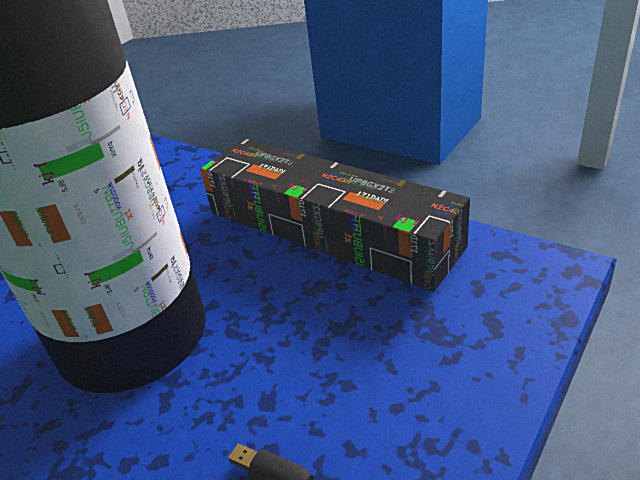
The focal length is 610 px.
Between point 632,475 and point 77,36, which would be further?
point 632,475

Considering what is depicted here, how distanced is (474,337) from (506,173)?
137.1cm

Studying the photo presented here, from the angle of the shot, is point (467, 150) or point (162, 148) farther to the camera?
point (467, 150)

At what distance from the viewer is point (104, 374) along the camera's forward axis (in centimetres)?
31.4

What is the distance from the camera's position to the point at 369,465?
27.4cm

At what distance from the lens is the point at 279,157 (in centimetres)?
42.0

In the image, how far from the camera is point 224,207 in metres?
0.430

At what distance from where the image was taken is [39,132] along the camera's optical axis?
0.233 m

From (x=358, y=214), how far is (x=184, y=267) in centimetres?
10.5

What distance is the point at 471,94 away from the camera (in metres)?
1.731

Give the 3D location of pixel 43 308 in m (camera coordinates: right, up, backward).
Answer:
(-0.130, -0.032, -0.287)

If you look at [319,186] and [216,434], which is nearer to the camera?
[216,434]

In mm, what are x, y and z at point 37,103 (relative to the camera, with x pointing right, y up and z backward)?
(-105, 51, -227)

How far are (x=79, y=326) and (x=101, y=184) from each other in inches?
3.02

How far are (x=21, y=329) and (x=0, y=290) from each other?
0.158 ft

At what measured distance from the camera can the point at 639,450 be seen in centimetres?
96.5

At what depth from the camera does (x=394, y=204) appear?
0.362 meters

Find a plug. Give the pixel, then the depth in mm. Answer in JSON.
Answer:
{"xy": [267, 465], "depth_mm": 265}
